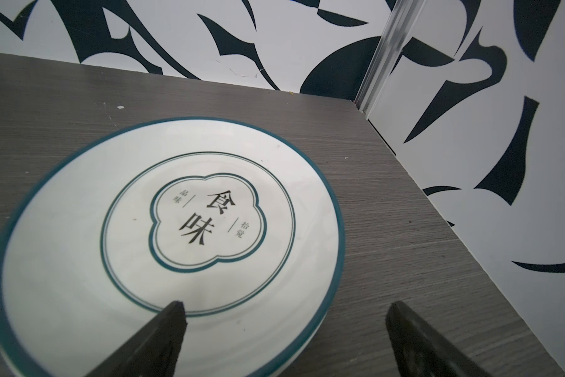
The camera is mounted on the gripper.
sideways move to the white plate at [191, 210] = left by 7.6 cm
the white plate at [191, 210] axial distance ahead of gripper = 7.5 cm
